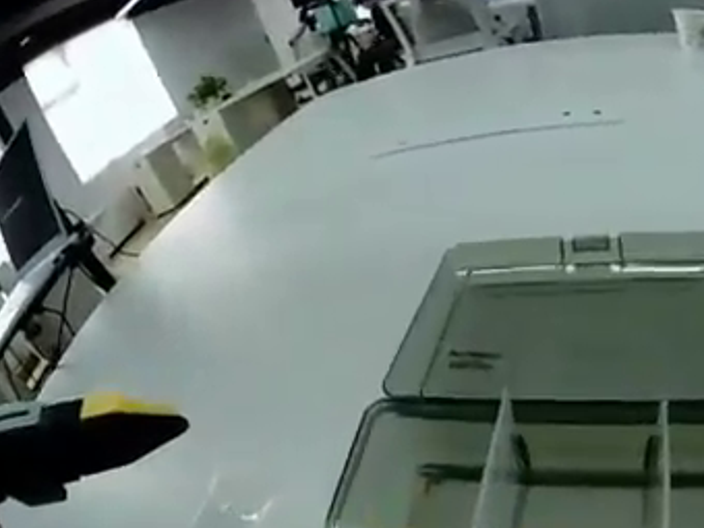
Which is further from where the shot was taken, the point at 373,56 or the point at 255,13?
the point at 255,13

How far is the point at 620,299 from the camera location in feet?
0.58

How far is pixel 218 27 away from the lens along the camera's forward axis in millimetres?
5329

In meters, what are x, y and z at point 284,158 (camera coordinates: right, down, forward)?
(-0.122, -0.185, 0.744)

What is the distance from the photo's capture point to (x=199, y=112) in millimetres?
4100

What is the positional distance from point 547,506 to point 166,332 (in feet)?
1.28

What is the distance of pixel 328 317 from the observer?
30.6 cm

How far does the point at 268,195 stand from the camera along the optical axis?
0.61 meters

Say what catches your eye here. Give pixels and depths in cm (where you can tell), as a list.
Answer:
- thin clear divider (493, 456)
- white table (301, 239): 43.4 cm
- paper cup (694, 27): 51.7 cm

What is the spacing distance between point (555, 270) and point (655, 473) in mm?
118

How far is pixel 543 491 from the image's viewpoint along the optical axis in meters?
0.14

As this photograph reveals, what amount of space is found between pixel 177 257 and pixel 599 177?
0.53 meters

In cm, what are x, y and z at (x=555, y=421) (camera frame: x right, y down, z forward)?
(7.1, 5.4, 13.3)

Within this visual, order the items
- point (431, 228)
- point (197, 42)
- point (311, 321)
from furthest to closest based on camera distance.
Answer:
point (197, 42) → point (431, 228) → point (311, 321)

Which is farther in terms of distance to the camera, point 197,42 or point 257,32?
point 257,32

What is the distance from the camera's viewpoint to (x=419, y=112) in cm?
64.3

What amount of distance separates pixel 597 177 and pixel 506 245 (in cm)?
14.3

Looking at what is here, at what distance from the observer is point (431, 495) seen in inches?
6.47
